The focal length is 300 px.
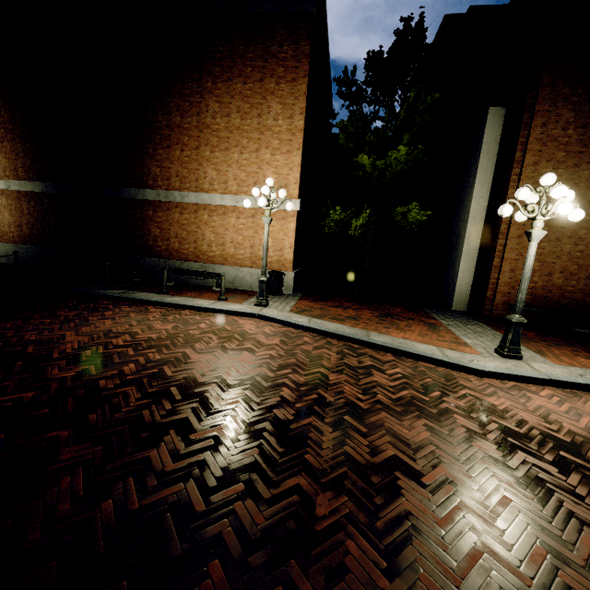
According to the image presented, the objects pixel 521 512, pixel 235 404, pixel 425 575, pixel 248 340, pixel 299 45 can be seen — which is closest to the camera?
pixel 425 575

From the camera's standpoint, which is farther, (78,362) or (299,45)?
(299,45)

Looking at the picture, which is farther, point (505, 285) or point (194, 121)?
point (194, 121)

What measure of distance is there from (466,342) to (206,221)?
9589 mm

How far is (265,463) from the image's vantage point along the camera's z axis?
9.52 feet

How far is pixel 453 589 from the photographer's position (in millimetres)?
1950

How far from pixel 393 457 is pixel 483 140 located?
1143 centimetres

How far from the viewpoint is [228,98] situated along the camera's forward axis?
1055 centimetres

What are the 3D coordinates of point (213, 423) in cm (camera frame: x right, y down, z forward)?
(-95, 150, 344)

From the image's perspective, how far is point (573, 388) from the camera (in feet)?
17.1

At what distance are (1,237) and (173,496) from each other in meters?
16.5

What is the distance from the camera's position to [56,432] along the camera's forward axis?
10.0ft

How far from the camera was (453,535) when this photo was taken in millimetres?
2328

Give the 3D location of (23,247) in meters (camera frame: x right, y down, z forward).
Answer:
(-11.77, -2.06, 12.79)

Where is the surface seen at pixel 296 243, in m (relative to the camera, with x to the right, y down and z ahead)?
(0.05, -2.01, 11.62)

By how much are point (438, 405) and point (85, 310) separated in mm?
8117

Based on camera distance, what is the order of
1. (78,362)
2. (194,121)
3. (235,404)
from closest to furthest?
(235,404)
(78,362)
(194,121)

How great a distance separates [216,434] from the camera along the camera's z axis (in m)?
3.25

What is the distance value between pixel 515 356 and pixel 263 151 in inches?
384

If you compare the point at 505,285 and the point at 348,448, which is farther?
the point at 505,285

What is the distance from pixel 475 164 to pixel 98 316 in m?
12.9

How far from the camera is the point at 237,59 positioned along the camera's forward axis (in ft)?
33.8

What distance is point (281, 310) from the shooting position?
8.63m
